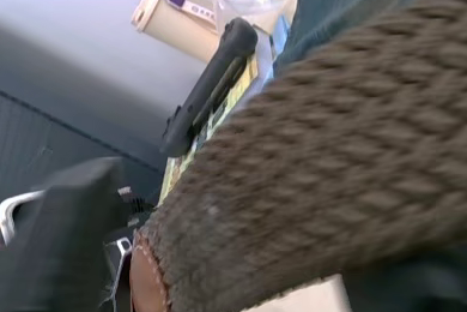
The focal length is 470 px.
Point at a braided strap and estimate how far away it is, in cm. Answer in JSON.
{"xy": [362, 155], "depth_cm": 6.2}
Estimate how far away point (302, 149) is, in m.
0.065
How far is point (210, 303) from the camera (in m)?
0.080
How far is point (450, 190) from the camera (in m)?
0.060
